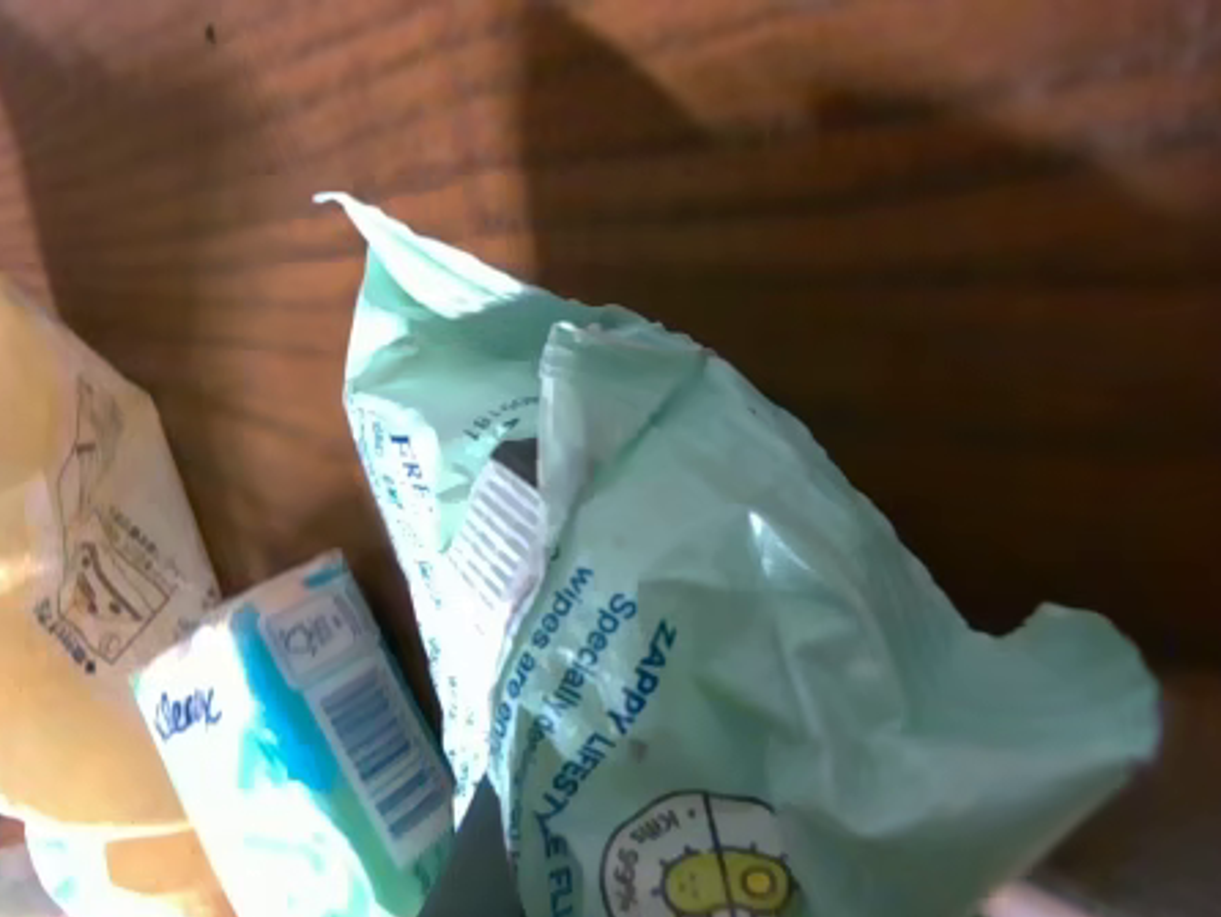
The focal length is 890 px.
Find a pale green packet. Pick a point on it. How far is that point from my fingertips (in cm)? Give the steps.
Where the fingertips would meet: pixel (584, 815), depth ≈ 9.5 cm
Pale green packet: pixel (737, 743), depth ≈ 6.3 cm
Ahead = object depth − fingertip depth = 6.3 − 9.5 = -3.2 cm
Right of the fingertips ≈ 1.1 cm
Down from the fingertips ≈ -1.7 cm
Distance = √(ahead² + right² + down²) = √((-3.2)² + 1.1² + (-1.7)²) = 3.8 cm
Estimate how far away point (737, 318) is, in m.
0.080
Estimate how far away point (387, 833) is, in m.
0.139
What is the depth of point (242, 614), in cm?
14.3
